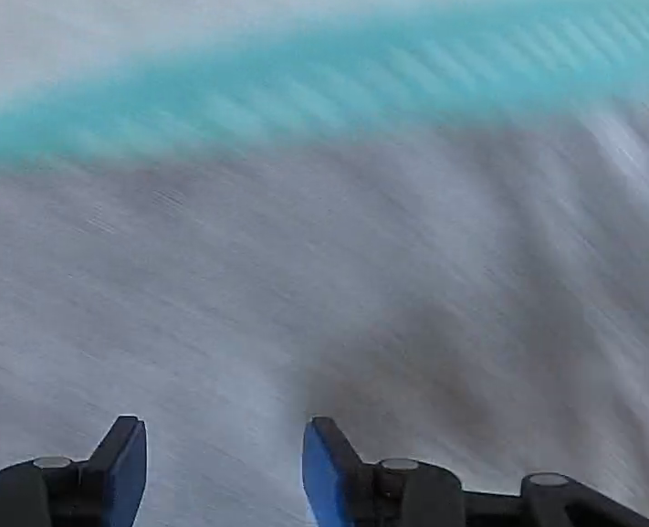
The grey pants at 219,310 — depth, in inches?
7.3 in
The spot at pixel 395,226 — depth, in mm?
209 mm
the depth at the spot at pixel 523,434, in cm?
18.2 cm
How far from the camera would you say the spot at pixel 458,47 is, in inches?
10.2 in
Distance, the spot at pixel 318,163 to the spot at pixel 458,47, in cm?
9.0 cm
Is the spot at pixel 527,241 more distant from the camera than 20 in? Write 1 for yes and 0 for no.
0
